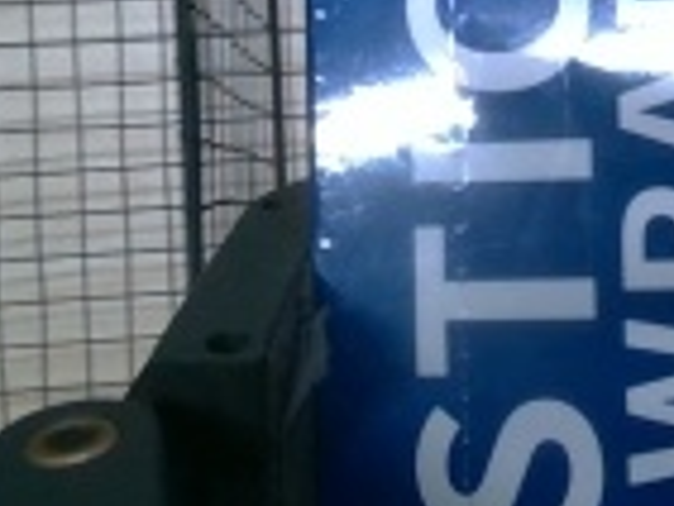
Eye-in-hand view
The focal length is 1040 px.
What's the range from the camera to point (74, 255) in centimetres?
Seen from the camera, point (74, 255) lies at a depth of 36.3 centimetres.
Taking depth into account, what's the distance between point (408, 441) and the plastic wrap box @ (590, 207) in centimetres?
Taking depth into account, point (408, 441) and the plastic wrap box @ (590, 207) are 2.3 centimetres apart.
Distance to point (150, 207) exceeds distance to point (394, 59) by how much in centimetres?
Relative to the camera, point (150, 207) is deeper than point (394, 59) by 27.7 centimetres.
